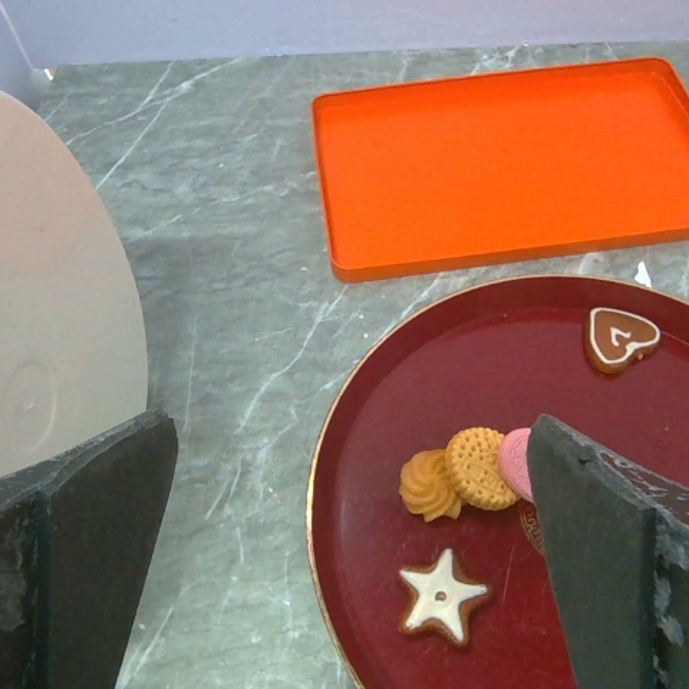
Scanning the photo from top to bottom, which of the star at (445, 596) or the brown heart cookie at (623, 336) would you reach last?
the star
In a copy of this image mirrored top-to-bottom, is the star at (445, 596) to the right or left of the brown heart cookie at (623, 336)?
left
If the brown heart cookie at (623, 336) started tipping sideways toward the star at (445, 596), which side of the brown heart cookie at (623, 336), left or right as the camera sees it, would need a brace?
left
